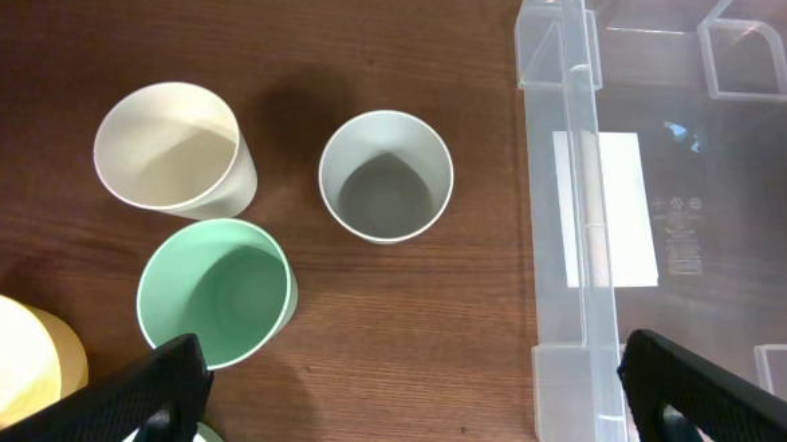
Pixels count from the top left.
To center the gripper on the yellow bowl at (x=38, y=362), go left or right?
left

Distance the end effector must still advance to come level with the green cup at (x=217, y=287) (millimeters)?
170 millimeters

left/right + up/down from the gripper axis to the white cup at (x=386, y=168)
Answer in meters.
0.024 meters left and 0.048 meters down

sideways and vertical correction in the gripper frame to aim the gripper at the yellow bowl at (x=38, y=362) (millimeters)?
249 millimeters left and 146 millimeters down

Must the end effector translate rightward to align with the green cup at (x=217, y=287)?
no

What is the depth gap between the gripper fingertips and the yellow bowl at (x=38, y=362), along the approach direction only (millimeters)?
136 millimeters

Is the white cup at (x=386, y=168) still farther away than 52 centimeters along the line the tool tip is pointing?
no

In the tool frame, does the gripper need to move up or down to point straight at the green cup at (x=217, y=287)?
down

